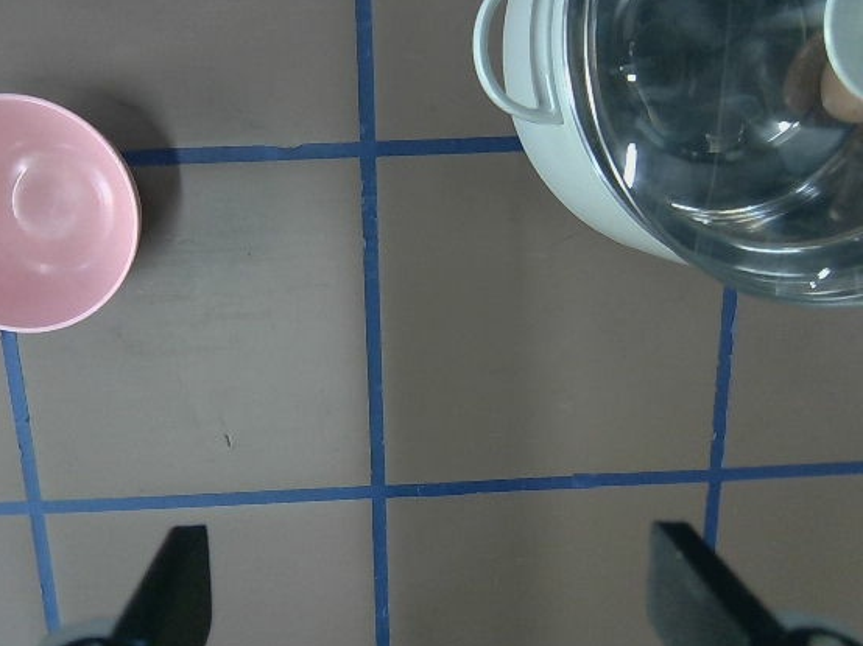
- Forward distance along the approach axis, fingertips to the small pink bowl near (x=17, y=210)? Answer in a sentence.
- The fingertips would draw level with the small pink bowl near (x=17, y=210) after a forward move of 30 cm.
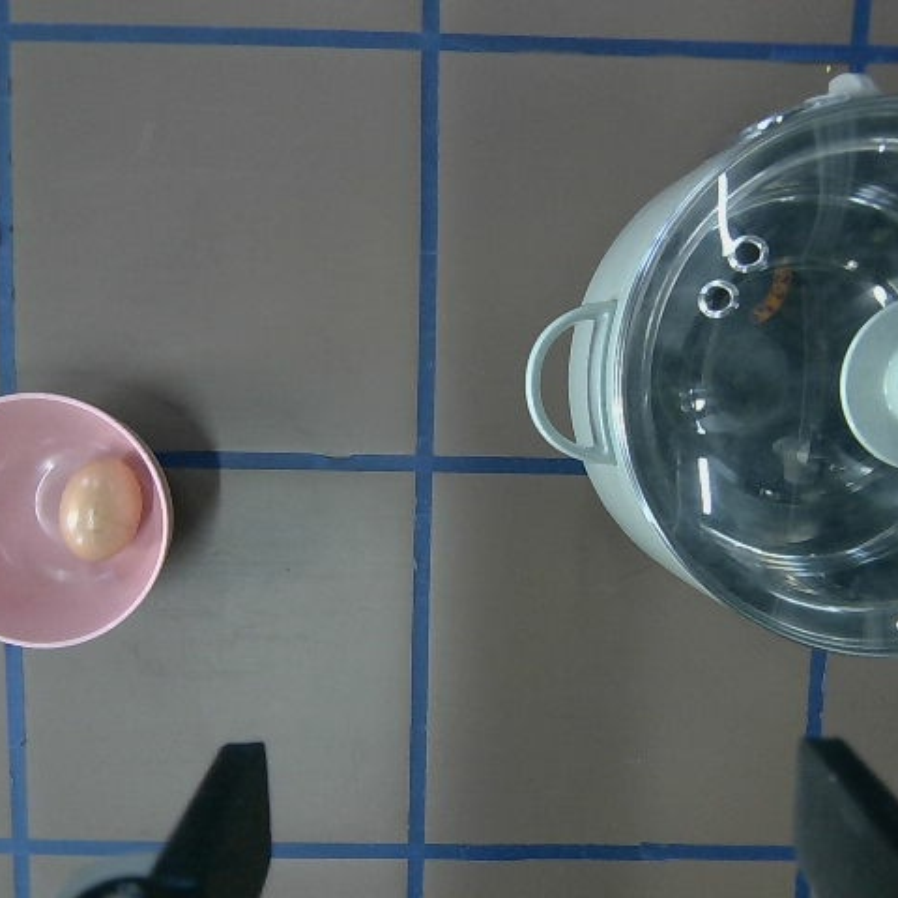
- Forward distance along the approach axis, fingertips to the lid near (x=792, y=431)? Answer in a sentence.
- The fingertips would draw level with the lid near (x=792, y=431) after a forward move of 30 cm.
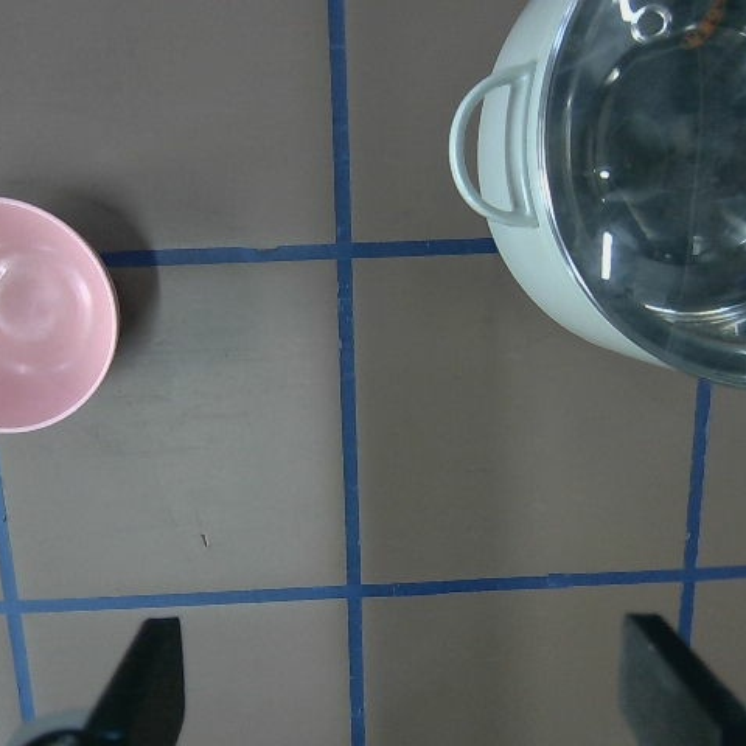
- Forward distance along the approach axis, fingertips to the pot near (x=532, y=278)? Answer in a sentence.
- The fingertips would draw level with the pot near (x=532, y=278) after a forward move of 24 cm.
